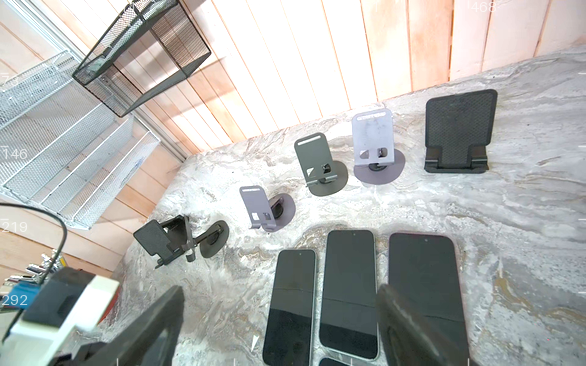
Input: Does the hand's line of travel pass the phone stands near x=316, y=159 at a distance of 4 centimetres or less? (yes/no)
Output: no
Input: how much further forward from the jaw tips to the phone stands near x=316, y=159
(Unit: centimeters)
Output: 28.1
